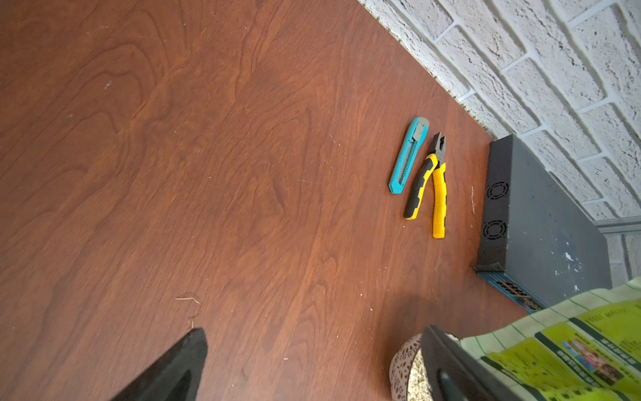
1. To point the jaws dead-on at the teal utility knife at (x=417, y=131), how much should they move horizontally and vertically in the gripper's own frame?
right by 16.8 cm, up by 2.4 cm
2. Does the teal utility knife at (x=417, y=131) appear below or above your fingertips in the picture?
above
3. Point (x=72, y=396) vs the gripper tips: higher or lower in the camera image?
lower
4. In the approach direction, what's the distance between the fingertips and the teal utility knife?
approximately 32.1 cm
